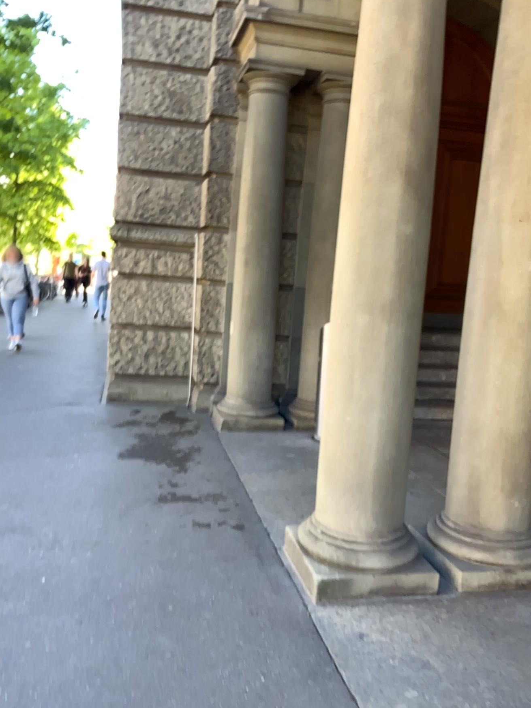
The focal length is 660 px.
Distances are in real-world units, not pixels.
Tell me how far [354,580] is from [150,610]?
2.91 ft

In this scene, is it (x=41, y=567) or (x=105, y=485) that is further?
(x=105, y=485)

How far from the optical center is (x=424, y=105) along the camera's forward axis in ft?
9.04

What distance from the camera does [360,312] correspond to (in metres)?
2.83

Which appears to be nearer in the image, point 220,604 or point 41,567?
point 220,604

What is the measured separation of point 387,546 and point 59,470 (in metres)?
2.40

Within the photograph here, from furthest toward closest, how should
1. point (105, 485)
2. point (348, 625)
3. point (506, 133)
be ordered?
point (105, 485)
point (506, 133)
point (348, 625)

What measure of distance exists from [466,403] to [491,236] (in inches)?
31.4

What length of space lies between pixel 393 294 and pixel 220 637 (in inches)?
61.6

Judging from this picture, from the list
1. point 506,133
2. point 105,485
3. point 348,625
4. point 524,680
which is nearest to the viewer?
point 524,680

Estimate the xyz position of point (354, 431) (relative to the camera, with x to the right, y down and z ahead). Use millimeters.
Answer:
(391, 339, 2890)

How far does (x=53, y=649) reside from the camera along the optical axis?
2.42 meters

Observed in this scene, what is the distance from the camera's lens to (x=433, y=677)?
2337 mm

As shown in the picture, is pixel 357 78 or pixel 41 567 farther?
pixel 41 567

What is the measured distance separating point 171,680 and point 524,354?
1.99m

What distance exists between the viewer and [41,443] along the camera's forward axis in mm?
5013

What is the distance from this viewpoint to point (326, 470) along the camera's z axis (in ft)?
9.94

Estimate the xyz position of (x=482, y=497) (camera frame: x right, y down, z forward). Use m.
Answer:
(1.03, 0.69, 3.13)

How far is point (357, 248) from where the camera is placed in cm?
282

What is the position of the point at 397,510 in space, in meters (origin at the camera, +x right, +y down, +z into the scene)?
(0.61, 0.73, 3.07)

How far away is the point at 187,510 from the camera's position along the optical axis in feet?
12.6

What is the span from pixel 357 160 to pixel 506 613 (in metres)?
2.04

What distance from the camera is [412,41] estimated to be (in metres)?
2.73
